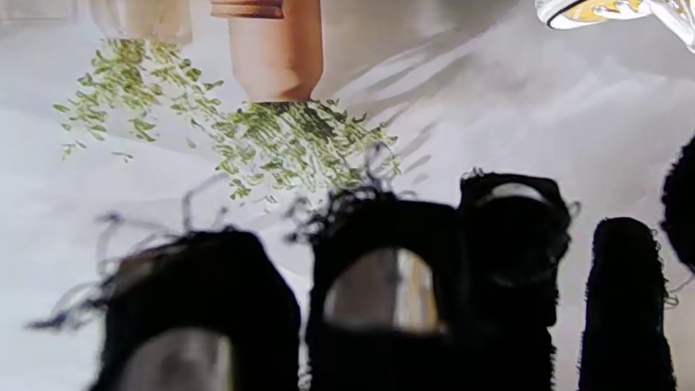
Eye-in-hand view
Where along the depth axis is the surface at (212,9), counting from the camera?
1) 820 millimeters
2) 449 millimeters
2

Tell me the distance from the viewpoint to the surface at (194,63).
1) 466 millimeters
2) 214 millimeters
1

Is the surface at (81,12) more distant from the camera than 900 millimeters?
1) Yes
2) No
2

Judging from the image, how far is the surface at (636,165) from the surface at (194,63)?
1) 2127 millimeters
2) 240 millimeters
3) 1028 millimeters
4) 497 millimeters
4

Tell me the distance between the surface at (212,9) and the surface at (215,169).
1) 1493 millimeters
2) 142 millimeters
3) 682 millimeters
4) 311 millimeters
2

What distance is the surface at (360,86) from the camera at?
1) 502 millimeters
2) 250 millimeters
1

